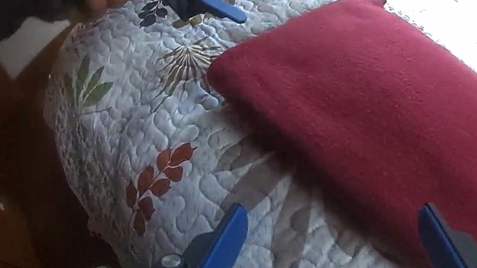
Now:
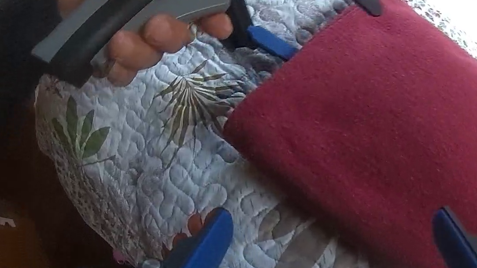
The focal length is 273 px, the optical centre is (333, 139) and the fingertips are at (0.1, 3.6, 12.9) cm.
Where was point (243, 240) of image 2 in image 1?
[202, 170]
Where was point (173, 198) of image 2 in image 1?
[151, 137]
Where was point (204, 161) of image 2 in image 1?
[187, 108]
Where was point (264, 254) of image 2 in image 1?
[218, 184]
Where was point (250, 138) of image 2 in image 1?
[229, 79]
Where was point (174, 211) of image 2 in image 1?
[149, 149]
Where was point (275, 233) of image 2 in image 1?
[233, 165]
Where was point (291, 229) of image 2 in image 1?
[249, 162]
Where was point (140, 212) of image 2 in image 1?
[119, 153]
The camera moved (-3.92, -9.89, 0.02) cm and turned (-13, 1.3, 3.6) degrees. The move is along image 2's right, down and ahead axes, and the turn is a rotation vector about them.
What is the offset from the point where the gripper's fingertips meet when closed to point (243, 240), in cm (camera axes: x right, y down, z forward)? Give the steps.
Match in image 1: (202, 170)
Lens distortion: significant, but it mostly cancels in the depth
With the camera's turn undone = (202, 170) rotated by (13, -1.3, -3.6) degrees = (195, 116)
Disparity in y = 116 - 240 = -124 px
Pixels from centre = 116 - 139 = -23 px
Depth = (focal length * move down - pixels from centre * move ahead) / disparity = (273 * (-9.89) - (-23) * 0.02) / (-124) = (-2699.97 - (-0.46)) / (-124) = -2699.51 / (-124) = 21.8 cm
Right of the camera: about -7.8 cm
Down from the camera: about 8.9 cm
From the fingertips = (right, down, depth) - fingertips = (-7.8, 8.9, 21.8) - (0.1, 3.6, 12.9) = (-7.9, 5.3, 8.9) cm
Between the fingers? no
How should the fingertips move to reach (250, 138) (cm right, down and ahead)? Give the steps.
Match in image 1: (229, 79)
Lens distortion: small
With the camera's turn undone = (229, 79) rotated by (13, -1.3, -3.6) degrees = (207, 16)
Disparity in y = 16 - 138 = -122 px
Pixels from centre = 16 - 139 = -123 px
Depth = (focal length * move down - pixels from centre * move ahead) / disparity = (273 * (-9.89) - (-123) * 0.02) / (-122) = (-2699.97 - (-2.46)) / (-122) = -2697.51 / (-122) = 22.1 cm
Right of the camera: about -6.9 cm
Down from the camera: about -0.1 cm
From the fingertips = (right, down, depth) - fingertips = (-6.9, -0.1, 22.1) - (0.1, 3.6, 12.9) = (-7.0, -3.7, 9.2) cm
Between the fingers? no
